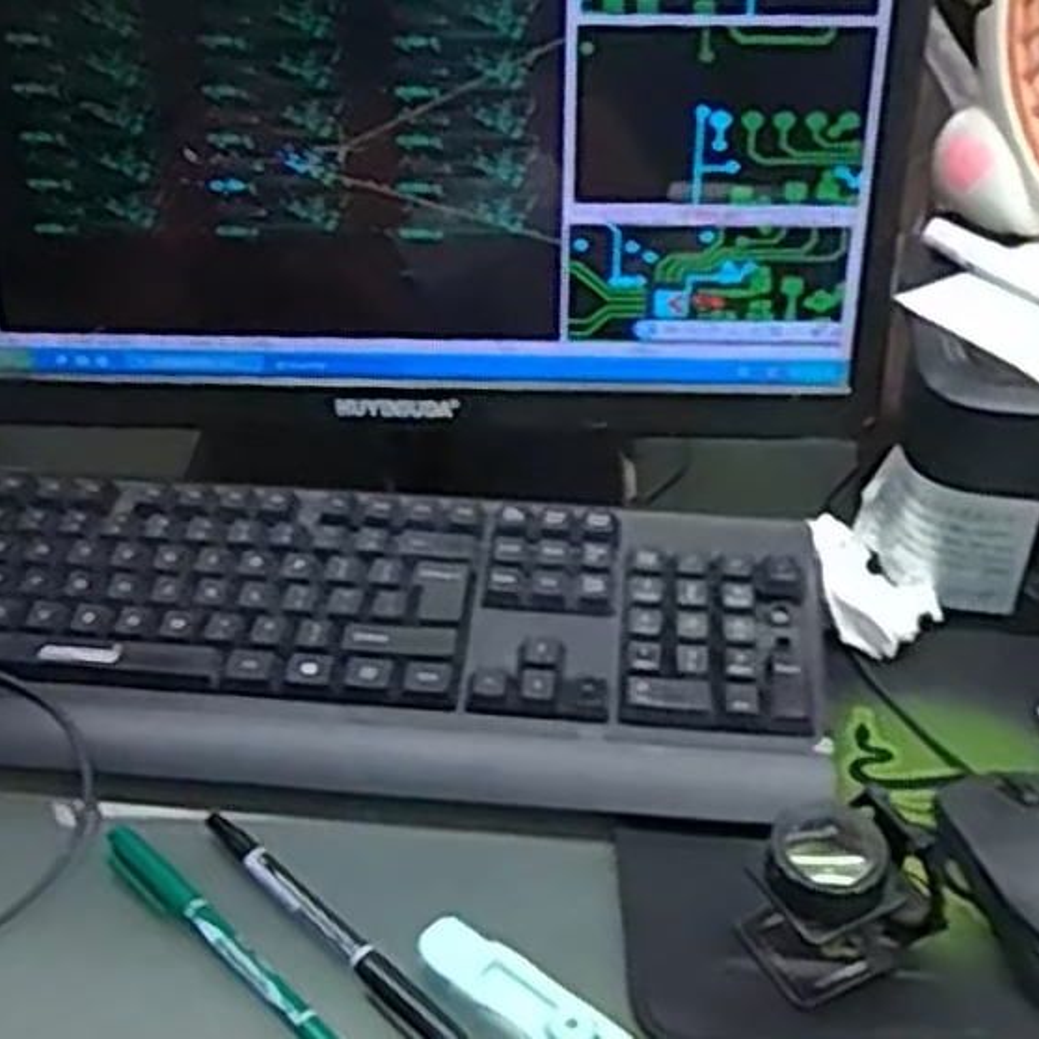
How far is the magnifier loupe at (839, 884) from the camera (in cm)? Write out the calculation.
Opposite edges: (739, 940), (937, 844)
Real span ≈ 7.5 cm
Span in the image = √((937 − 739)² + (940 − 844)²) = 220 px
Focal length ≈ 1400 px
Distance from the camera = focal length × real span / span in the image = 1400 × 7.5 / 220 = 47.7 cm
